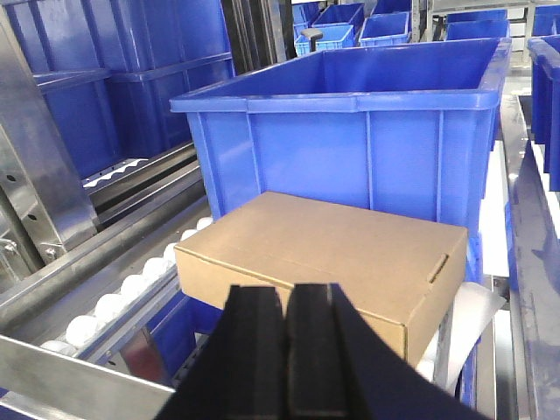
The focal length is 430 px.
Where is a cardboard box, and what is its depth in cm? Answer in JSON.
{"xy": [397, 266], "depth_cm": 33.3}
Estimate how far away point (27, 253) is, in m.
0.508
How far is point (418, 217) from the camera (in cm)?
42.6
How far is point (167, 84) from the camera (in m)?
0.821
